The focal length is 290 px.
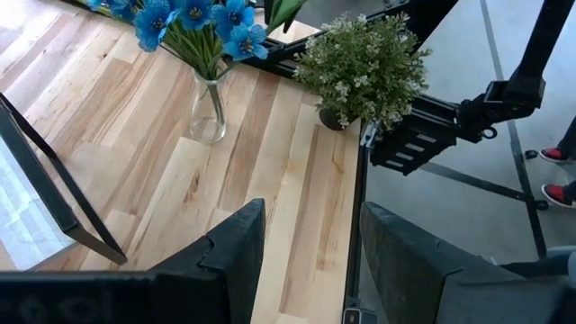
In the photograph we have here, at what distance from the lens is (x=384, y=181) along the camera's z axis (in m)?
1.666

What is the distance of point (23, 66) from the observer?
18.42 inches

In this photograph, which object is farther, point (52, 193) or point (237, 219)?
point (52, 193)

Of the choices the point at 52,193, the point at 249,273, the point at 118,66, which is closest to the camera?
the point at 249,273

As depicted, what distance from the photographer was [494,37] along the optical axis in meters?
2.596

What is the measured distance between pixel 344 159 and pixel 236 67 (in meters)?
0.280

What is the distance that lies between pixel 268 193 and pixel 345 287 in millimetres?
188

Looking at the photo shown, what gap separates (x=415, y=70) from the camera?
411 mm

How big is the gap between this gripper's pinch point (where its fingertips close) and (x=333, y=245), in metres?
0.381

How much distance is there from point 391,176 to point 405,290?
5.627 ft

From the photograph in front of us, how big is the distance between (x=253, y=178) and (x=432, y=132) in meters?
0.423

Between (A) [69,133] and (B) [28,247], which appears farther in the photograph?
(A) [69,133]

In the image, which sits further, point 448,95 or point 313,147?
point 448,95

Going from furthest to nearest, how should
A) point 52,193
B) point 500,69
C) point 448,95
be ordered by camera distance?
point 500,69 → point 448,95 → point 52,193

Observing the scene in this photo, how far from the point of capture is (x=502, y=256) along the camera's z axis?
1645 mm

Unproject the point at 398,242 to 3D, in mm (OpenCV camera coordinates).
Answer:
(28, 20, 76)

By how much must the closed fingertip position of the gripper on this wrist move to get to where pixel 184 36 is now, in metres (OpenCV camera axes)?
(-0.115, -0.148, 0.182)

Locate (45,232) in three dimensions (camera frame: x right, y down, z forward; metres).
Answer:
(-0.211, 0.059, 0.249)

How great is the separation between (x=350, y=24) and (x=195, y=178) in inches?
12.79

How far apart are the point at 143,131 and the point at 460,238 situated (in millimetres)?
1726

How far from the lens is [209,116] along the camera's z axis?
0.516 meters

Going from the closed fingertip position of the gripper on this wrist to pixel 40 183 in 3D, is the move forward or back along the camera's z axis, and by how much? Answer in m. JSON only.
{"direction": "forward", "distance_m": 0.128}

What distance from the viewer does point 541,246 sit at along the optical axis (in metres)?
1.764

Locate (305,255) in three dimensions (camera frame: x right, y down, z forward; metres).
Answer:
(0.024, 0.140, 0.451)

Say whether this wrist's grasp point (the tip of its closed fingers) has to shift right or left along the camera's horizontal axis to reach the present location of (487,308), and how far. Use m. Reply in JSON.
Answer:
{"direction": "right", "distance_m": 0.023}

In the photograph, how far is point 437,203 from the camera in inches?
66.75

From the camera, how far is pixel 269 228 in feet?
1.493
